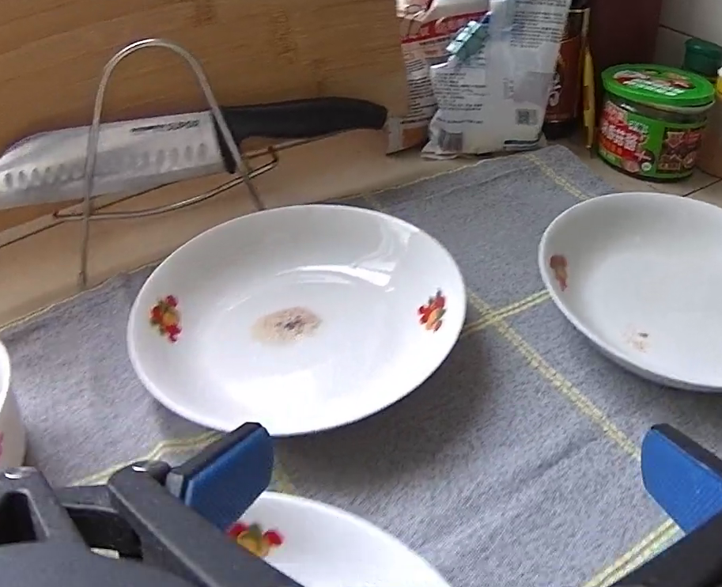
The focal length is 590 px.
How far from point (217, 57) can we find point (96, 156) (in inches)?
4.22

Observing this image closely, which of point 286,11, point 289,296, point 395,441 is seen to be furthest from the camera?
point 286,11

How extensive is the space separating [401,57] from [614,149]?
0.201 m

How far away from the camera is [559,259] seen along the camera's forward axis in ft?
1.111

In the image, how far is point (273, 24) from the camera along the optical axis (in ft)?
1.291

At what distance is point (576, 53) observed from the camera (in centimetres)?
47.1

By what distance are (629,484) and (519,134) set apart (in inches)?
12.99

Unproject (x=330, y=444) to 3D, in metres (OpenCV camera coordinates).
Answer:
(-0.016, 0.072, 0.277)

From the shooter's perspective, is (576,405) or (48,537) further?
(576,405)

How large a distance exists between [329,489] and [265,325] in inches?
4.45

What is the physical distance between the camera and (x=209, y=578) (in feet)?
0.219

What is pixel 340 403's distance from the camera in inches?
11.38

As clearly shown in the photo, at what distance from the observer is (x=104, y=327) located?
13.77 inches

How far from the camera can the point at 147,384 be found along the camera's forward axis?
268mm

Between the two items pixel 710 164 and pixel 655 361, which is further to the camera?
pixel 710 164

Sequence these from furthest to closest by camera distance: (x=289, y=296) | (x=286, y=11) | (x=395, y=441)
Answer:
(x=286, y=11) → (x=289, y=296) → (x=395, y=441)

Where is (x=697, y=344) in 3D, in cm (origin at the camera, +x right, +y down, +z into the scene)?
(19.1, 3.0, 29.8)

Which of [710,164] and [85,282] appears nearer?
[85,282]

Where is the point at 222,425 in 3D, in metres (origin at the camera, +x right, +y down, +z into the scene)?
(-0.062, 0.057, 0.250)

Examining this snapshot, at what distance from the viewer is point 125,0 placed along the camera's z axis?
1.132 ft

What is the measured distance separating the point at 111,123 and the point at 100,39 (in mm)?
60

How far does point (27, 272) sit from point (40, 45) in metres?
0.172

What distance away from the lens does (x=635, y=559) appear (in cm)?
21.3
